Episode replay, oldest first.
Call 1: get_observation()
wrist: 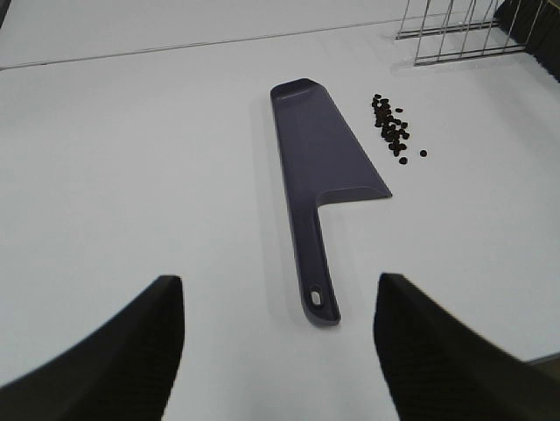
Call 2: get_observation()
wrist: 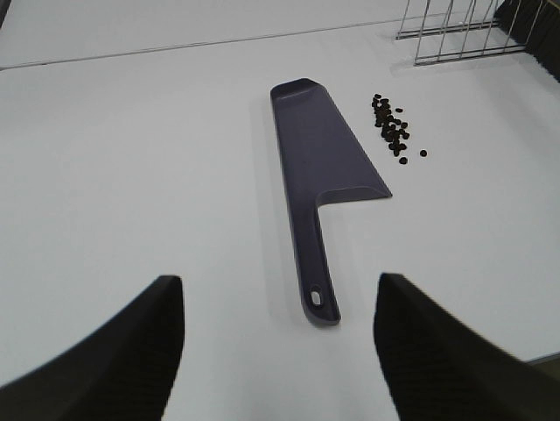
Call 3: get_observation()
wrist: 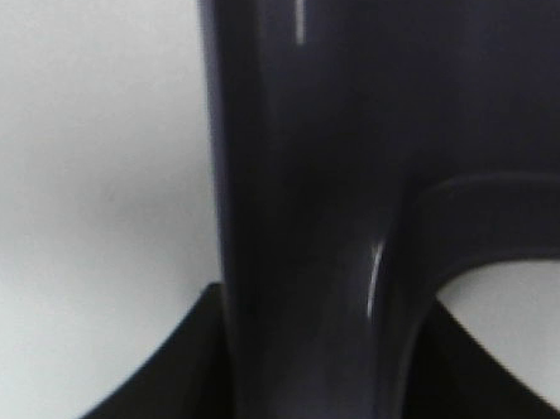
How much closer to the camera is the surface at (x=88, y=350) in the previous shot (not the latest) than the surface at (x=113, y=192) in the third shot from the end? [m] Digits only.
0.405

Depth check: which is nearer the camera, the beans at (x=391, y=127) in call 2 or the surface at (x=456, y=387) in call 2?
surface at (x=456, y=387) in call 2

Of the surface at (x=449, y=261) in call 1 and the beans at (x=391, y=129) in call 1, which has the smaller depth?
surface at (x=449, y=261) in call 1

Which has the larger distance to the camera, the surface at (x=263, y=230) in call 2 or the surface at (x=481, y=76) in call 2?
surface at (x=481, y=76) in call 2

